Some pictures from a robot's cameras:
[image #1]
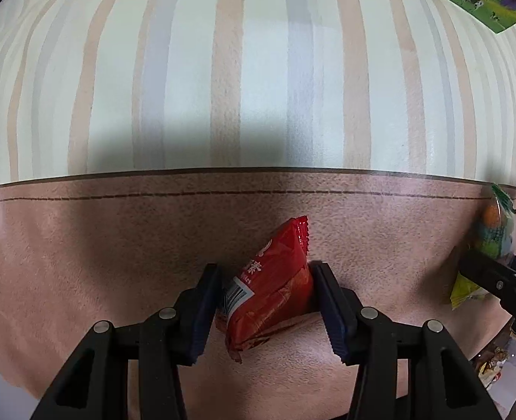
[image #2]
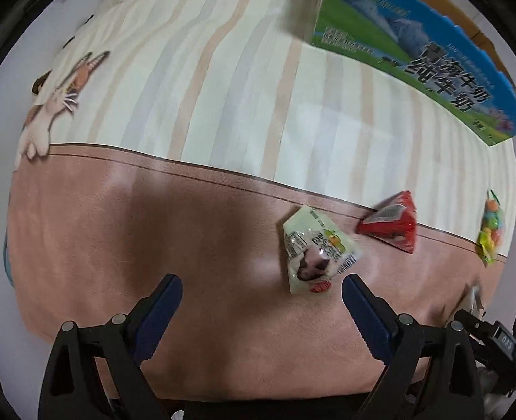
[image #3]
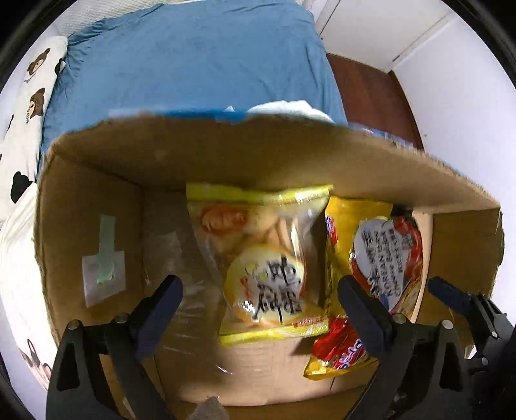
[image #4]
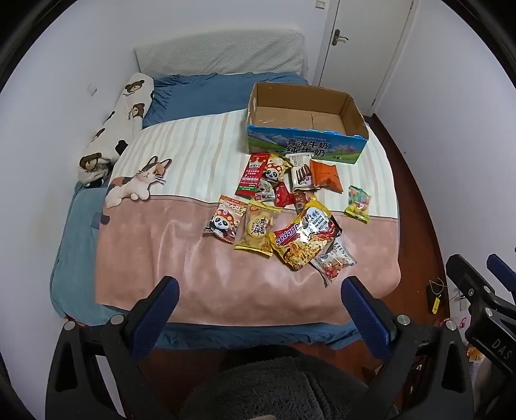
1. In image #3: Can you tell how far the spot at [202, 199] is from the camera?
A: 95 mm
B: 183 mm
B
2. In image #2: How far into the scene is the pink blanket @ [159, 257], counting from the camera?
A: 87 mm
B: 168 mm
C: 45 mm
B
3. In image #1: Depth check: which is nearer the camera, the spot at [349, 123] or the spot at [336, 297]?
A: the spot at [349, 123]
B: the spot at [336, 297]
B
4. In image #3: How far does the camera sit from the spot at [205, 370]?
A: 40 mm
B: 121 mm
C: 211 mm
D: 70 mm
C
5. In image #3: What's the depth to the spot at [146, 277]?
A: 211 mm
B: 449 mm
A
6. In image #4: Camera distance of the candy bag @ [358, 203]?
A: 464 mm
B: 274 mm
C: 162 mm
A
